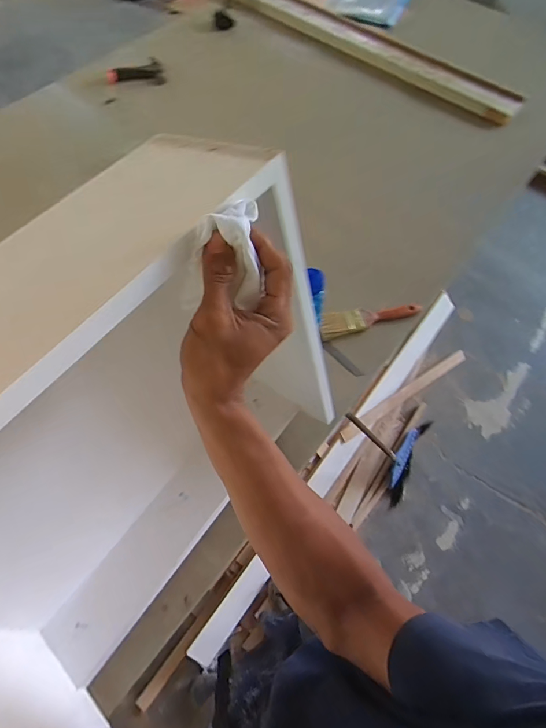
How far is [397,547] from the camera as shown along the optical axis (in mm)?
1313

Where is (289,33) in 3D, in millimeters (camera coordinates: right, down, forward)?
(53, -1067, 1274)

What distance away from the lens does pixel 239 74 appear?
1344 mm

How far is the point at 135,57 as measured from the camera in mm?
1123

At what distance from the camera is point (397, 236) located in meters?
1.194

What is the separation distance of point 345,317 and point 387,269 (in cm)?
59.7

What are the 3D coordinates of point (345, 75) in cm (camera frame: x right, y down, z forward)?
(22.8, -91.4, 125.1)

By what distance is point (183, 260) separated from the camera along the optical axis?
29.5cm

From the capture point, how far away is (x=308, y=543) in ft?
1.102

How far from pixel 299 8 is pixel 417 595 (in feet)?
6.377

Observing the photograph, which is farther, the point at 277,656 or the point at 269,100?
the point at 269,100

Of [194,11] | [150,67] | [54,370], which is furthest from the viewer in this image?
[194,11]

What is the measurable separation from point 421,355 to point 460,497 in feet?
1.824

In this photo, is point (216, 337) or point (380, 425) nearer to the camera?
point (216, 337)

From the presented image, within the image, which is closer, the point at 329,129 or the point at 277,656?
the point at 277,656

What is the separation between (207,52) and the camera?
4.286 ft

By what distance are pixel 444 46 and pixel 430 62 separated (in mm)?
54

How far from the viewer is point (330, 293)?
1567 mm

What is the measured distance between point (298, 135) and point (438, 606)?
161.0 centimetres

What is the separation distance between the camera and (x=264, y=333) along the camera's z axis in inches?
11.55

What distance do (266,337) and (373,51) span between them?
4.473 ft

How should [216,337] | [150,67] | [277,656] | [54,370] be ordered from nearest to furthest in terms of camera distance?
[54,370]
[216,337]
[277,656]
[150,67]

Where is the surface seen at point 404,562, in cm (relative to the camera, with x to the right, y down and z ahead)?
(42.9, 65.1, 129.3)
